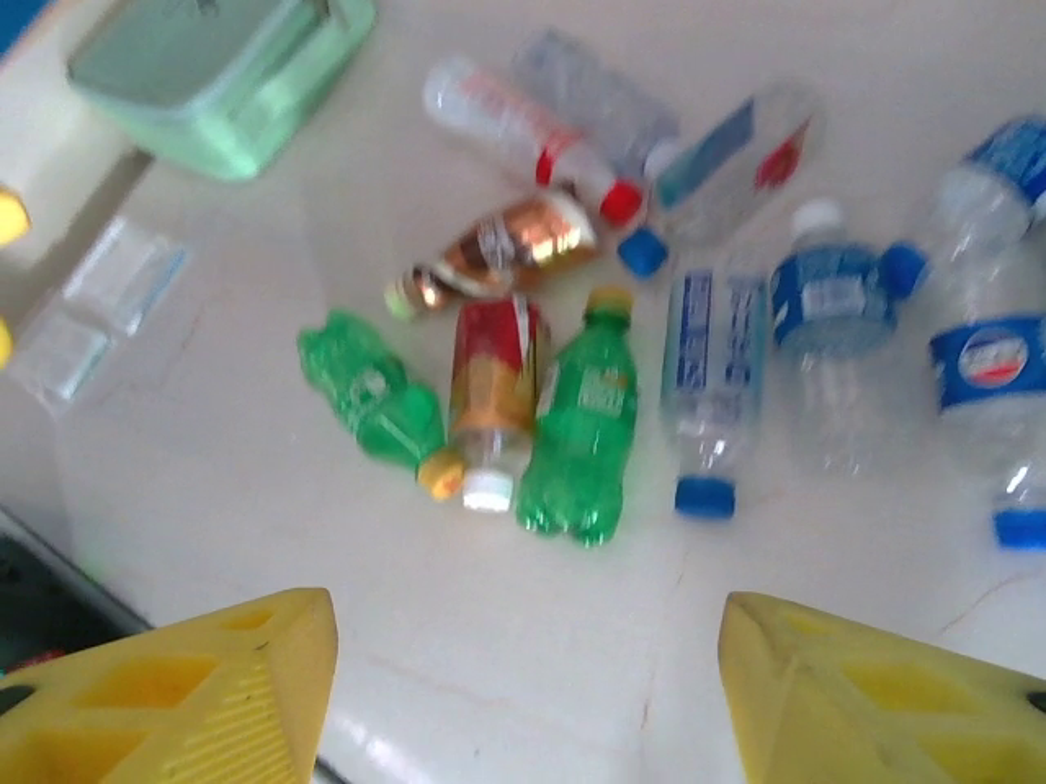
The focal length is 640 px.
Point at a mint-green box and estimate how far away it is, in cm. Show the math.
Position in the image: (214, 66)
Opposite edges: (77, 90), (327, 90)
Size in pixels = 327 − 77 = 250 px
True size ≈ 23.6 cm
Depth = focal length × true size ÷ size in pixels = 640 × 23.6 ÷ 250 = 60.4 cm
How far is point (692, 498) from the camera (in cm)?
34.9
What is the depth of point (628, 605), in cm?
37.4
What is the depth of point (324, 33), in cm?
59.6
